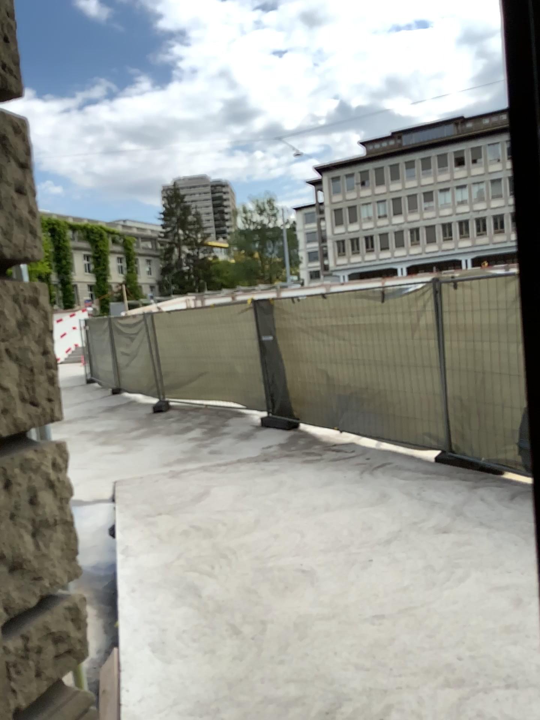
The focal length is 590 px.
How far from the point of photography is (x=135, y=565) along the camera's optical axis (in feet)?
13.1

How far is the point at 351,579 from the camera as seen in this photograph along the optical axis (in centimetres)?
338

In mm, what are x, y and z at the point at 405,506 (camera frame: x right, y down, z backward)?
(1052, 1165, -4664)

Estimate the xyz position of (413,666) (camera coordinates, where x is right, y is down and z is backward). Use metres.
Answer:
(0.58, 1.27, -2.44)

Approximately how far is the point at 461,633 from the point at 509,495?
2.37 meters

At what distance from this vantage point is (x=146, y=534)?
4.63 meters

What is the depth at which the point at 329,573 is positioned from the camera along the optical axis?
348 centimetres

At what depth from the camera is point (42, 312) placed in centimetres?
182

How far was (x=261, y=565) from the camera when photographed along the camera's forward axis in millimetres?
3711

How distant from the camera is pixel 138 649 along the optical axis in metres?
2.78

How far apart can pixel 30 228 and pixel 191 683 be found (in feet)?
6.23

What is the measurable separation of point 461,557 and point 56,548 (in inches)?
101

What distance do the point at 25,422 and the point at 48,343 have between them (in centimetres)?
25

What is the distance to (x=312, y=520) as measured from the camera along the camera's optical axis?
4500 mm

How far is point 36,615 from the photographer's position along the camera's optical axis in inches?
69.7

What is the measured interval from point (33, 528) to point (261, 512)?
3.20 metres

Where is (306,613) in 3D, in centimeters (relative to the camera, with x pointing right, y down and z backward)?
(18, 129, -300)
